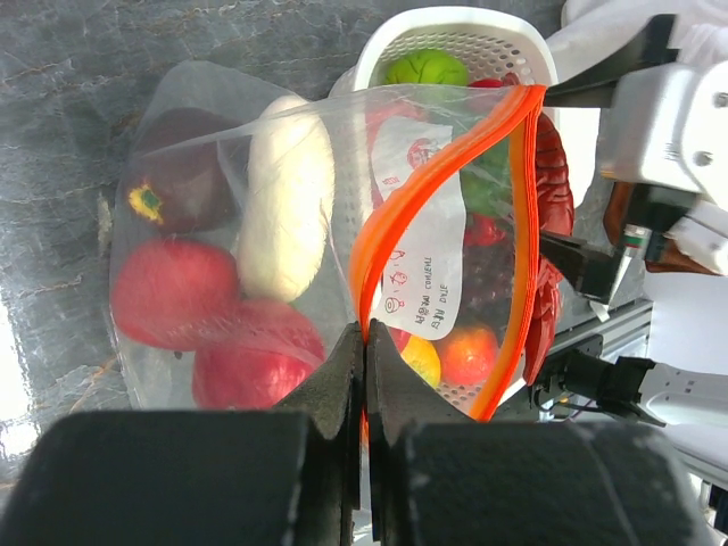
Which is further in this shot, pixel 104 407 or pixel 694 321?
pixel 694 321

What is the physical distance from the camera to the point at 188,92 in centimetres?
31.0

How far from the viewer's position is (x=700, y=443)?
0.797m

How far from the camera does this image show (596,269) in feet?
0.740

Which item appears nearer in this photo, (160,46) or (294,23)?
(160,46)

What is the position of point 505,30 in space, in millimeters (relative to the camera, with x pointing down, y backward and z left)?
(-202, -366, -112)

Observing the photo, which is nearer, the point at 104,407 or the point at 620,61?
the point at 620,61

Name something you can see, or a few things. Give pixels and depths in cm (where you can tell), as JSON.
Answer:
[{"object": "zip-top bag", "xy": [216, 91], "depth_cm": 31.9}, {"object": "zipper", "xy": [391, 226]}]

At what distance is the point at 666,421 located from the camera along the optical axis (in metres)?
0.546

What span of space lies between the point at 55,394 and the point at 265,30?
29.8 centimetres

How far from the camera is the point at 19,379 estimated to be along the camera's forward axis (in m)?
0.283

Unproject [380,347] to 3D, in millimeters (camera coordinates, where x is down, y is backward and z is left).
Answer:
(19, -118, -3)

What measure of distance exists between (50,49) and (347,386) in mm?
296

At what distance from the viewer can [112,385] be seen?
0.316 meters

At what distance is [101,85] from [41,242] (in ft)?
0.348

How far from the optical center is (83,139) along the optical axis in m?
0.280

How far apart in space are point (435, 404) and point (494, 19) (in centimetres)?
36.3

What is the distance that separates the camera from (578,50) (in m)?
0.436
